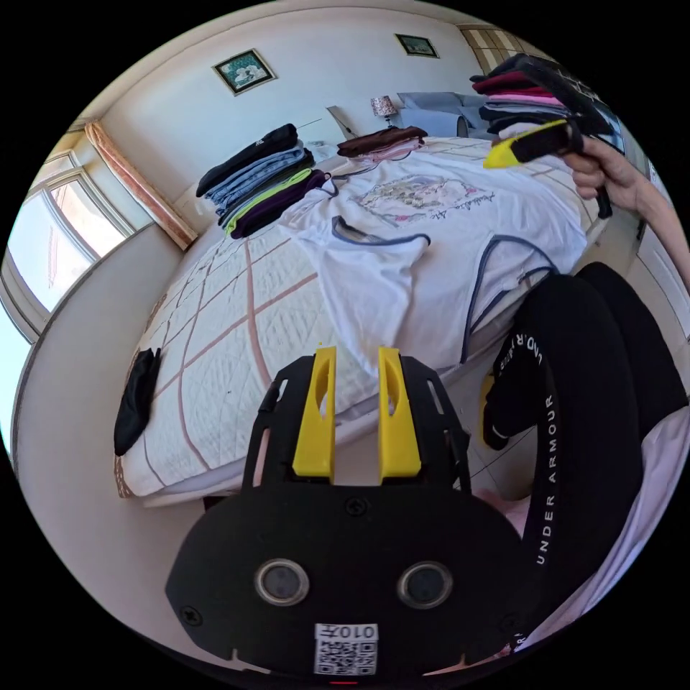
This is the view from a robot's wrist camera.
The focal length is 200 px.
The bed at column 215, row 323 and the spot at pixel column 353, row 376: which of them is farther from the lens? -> The bed at column 215, row 323.
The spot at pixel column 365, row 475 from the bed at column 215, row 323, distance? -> 69.5 centimetres.
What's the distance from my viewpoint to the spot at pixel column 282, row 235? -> 44.3 centimetres.
